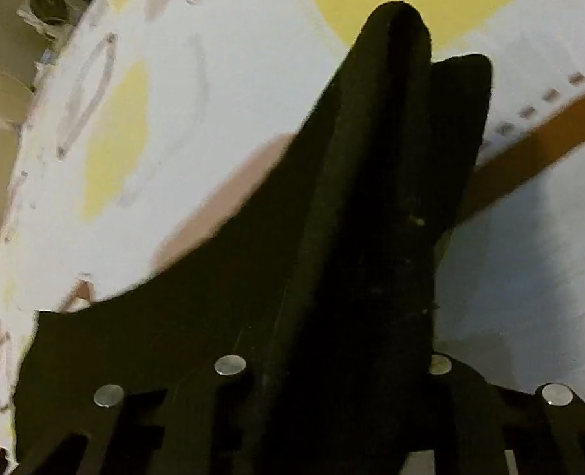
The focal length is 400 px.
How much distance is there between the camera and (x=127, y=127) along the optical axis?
17.04 inches

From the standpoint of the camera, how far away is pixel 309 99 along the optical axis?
0.22 metres

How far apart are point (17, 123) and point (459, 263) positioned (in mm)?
2067

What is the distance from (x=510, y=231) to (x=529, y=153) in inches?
1.30

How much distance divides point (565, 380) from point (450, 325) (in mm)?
52

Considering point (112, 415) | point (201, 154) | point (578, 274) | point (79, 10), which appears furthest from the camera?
point (79, 10)

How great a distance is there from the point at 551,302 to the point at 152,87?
1.406ft

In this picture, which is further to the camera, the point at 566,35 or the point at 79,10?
the point at 79,10

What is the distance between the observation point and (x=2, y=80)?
1.61 meters

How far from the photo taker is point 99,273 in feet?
1.29

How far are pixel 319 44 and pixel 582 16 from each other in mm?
155

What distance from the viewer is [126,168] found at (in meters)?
0.40

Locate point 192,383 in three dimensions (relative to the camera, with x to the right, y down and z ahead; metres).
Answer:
(-0.023, 0.033, 0.082)

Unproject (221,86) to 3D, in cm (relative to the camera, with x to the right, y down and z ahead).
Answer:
(-5.8, -11.7, 29.3)

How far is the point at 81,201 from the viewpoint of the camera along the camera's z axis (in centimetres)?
49.9

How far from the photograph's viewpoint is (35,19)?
2022 mm

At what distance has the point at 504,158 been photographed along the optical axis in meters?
0.14

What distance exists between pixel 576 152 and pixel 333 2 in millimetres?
181

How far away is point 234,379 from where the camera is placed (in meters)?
0.08

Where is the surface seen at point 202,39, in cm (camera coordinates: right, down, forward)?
(-9.3, -19.0, 34.7)

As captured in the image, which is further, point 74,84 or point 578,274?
point 74,84

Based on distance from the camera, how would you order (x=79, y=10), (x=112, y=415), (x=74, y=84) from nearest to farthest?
(x=112, y=415), (x=74, y=84), (x=79, y=10)

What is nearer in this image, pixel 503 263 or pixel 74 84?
pixel 503 263
